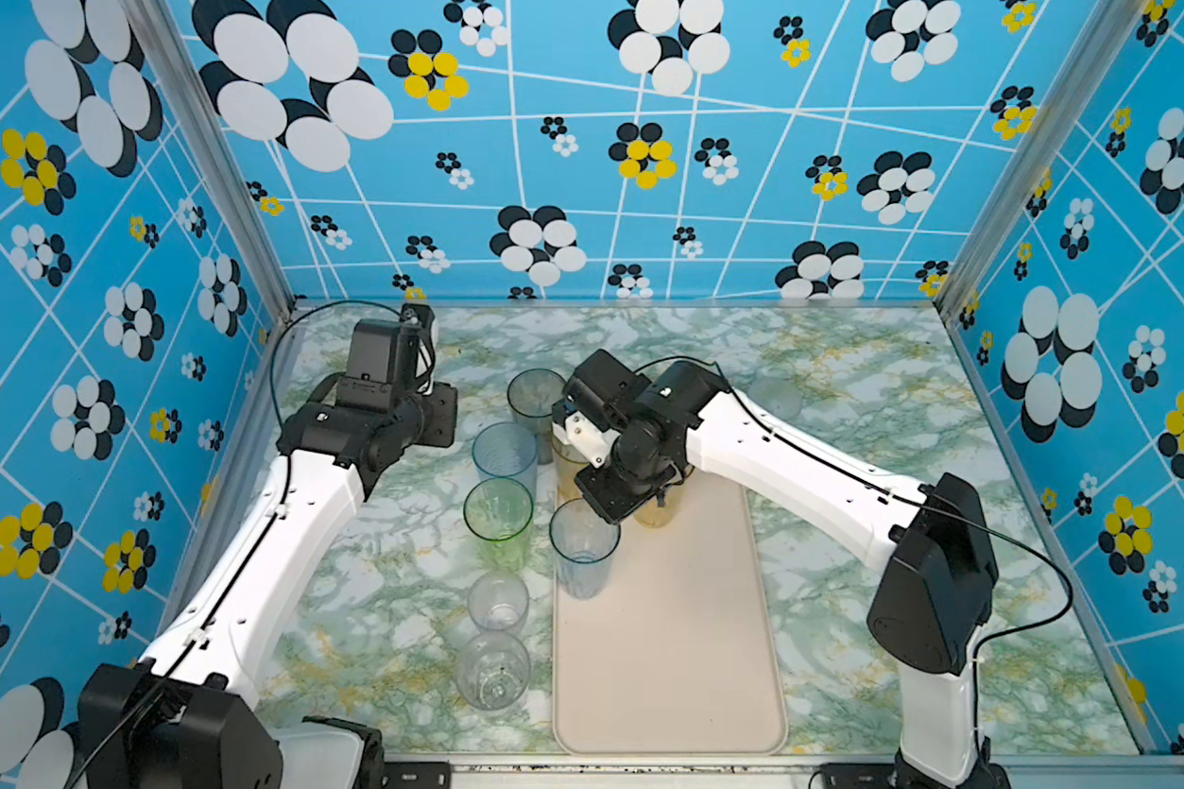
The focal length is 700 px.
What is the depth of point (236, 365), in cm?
114.8
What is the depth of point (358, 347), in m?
0.606
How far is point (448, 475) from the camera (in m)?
1.015
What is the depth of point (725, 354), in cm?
116.3
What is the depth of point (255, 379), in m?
1.187
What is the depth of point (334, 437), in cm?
54.9
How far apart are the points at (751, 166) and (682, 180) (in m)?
0.107
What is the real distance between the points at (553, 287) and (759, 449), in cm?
74.5
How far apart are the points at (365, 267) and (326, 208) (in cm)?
13.5
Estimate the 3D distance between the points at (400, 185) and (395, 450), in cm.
61.9
